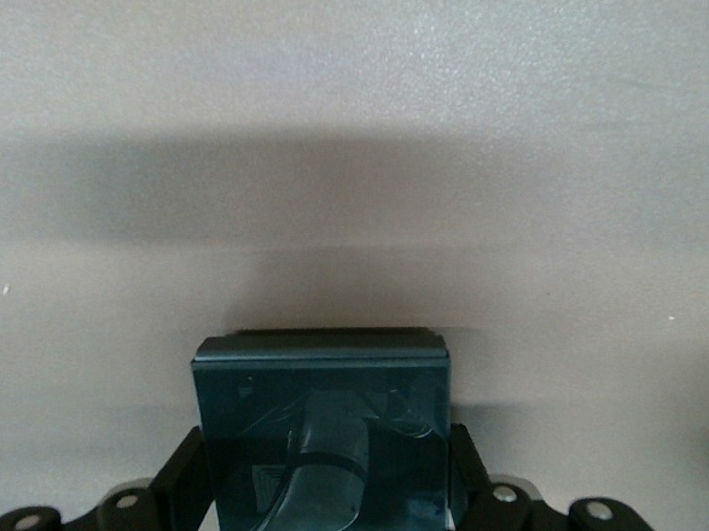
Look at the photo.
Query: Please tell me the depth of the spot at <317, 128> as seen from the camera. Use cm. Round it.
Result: 13 cm
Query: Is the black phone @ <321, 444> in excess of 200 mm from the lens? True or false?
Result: false
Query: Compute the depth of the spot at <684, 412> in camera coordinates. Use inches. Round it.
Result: 6 in
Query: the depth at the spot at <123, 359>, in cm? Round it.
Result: 15 cm
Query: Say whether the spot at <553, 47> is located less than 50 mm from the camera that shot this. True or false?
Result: false
